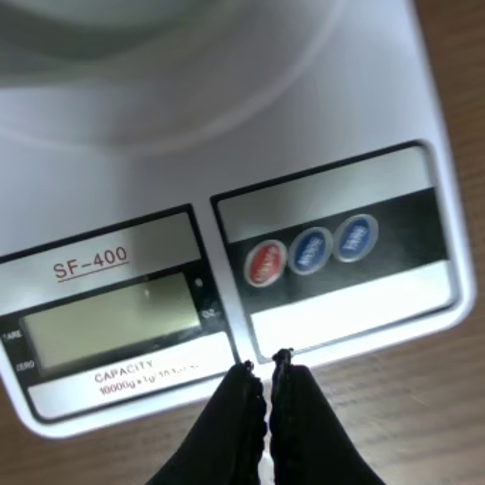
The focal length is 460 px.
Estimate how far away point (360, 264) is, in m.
0.144
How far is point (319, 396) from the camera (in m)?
0.080
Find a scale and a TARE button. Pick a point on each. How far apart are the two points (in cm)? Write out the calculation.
Scale: pixel (200, 216), depth ~ 13.7 cm
TARE button: pixel (311, 248), depth ~ 14.2 cm
Offset in the image plane ~ 3.5 cm
Depth offset = 14.2 - 13.7 = 0.5 cm
Distance = sqrt(offset in the image plane**2 + depth offset**2) = sqrt(3.5**2 + 0.5**2) = 3.5 cm
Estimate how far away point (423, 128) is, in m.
0.138
